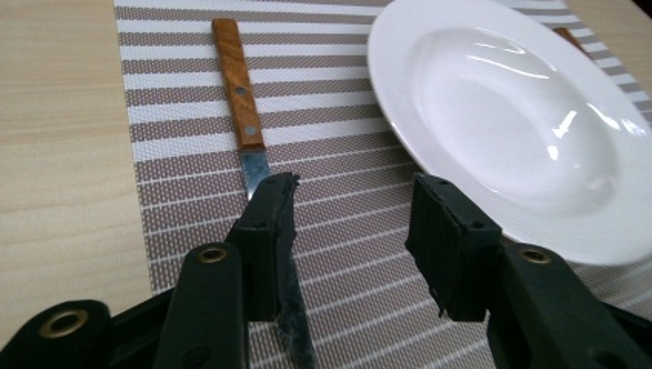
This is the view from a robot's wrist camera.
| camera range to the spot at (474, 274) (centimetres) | 7.6 |
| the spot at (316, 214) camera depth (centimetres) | 17.0 |
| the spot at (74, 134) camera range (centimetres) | 15.7 |
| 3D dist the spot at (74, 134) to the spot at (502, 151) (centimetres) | 24.4 |
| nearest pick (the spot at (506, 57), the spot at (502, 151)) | spot at (502, 151) |
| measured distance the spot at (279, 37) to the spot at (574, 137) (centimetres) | 22.1 |
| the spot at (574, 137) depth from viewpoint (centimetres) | 23.8 |
